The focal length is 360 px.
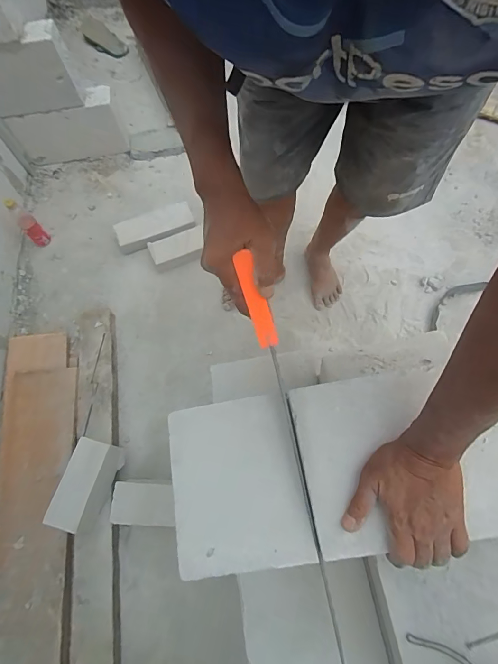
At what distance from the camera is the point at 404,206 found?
2.542 feet

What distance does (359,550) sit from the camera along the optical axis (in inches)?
16.14

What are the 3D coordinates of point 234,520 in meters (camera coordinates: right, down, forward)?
(-0.018, 0.231, 0.441)

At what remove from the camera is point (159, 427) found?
41.71 inches

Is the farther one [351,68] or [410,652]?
[410,652]

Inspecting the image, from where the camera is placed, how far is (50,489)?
0.980 meters

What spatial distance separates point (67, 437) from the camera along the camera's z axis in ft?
3.350

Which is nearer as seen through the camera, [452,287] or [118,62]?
[452,287]

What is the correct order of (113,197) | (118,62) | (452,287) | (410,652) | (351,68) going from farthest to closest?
(118,62) > (113,197) > (452,287) > (410,652) > (351,68)

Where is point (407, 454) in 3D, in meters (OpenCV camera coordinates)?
(0.170, 0.132, 0.387)

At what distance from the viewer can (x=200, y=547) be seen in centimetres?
43.2

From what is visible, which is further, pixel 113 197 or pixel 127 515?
pixel 113 197

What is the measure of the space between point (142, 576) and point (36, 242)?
44.89 inches

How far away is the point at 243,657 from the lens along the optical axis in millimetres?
898

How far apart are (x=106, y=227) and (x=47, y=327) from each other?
42.2cm

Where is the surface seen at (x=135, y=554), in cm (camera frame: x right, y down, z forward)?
(-30.1, 58.8, 95.2)

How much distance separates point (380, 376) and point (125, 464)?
2.642 ft

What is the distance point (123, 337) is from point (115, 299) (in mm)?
143

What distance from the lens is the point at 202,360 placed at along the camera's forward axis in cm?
111.3

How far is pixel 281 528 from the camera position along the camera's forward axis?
1.397 feet

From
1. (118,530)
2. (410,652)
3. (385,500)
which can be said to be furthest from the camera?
(118,530)

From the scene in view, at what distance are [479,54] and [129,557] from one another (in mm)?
1145

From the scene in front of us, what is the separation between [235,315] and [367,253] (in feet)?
1.746
